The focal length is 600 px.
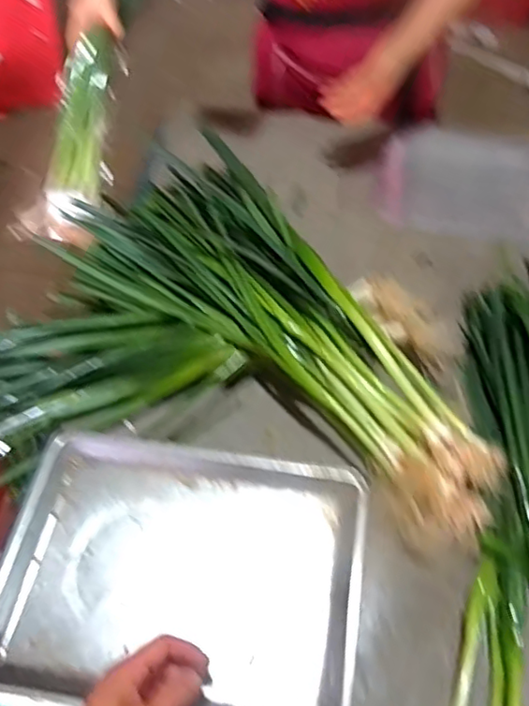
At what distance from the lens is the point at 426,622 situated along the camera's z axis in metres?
0.68

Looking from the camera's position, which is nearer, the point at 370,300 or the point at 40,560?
the point at 40,560

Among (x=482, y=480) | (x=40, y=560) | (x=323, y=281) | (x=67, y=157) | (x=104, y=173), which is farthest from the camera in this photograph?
(x=104, y=173)

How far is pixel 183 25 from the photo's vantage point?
258.9 centimetres

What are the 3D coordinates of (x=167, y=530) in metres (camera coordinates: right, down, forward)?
(-0.099, 0.180, 0.621)

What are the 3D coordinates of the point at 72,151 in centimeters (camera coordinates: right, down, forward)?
(-34.0, -35.8, 105.0)

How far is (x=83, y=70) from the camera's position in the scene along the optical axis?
1055 mm

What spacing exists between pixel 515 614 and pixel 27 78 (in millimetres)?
2439

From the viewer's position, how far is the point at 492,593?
0.66 m

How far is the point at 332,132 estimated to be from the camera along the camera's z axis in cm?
107.9

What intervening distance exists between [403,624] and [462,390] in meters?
0.30

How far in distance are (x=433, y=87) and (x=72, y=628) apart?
38.97 inches

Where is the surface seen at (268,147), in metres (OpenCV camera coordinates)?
(0.007, -0.370, 1.055)

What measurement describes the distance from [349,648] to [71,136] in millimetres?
926

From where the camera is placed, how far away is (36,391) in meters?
0.81

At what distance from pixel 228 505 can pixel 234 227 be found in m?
0.41

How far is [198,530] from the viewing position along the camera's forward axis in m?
0.62

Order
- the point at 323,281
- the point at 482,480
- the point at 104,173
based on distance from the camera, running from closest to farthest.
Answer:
the point at 482,480 → the point at 323,281 → the point at 104,173

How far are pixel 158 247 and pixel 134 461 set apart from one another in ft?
1.05

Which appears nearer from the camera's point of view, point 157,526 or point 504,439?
point 157,526

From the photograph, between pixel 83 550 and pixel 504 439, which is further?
pixel 504 439

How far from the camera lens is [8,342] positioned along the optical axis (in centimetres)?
86.5

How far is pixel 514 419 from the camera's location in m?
0.74
